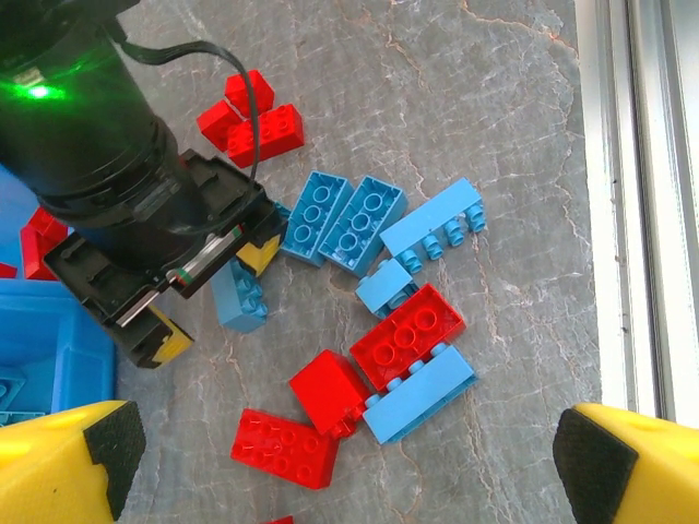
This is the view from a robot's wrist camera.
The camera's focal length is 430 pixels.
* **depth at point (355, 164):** 33.6cm
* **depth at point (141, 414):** 33.2cm
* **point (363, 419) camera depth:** 26.6cm
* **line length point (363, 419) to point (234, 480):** 10.0cm
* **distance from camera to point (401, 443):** 25.4cm
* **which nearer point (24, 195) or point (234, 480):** Point (234, 480)
